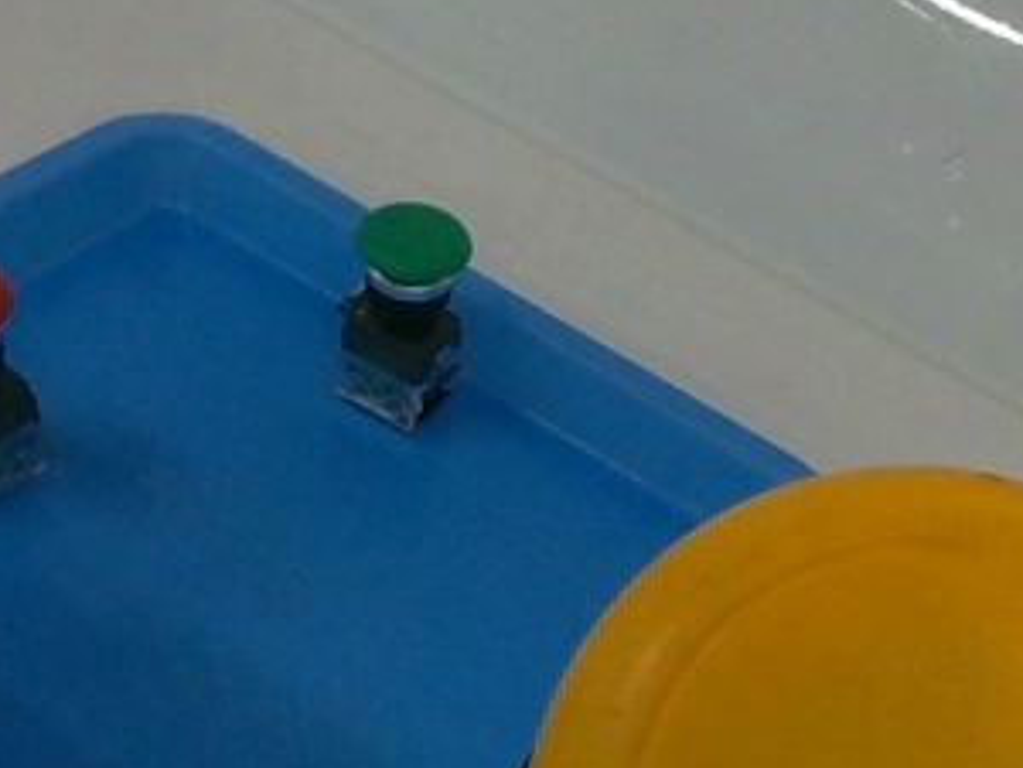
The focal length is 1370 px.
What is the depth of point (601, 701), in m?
0.068
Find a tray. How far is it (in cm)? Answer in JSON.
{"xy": [206, 701], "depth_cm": 39.0}
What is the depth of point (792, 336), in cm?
58.3
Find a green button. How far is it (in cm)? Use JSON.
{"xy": [410, 244], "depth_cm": 44.0}
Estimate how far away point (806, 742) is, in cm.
6.6
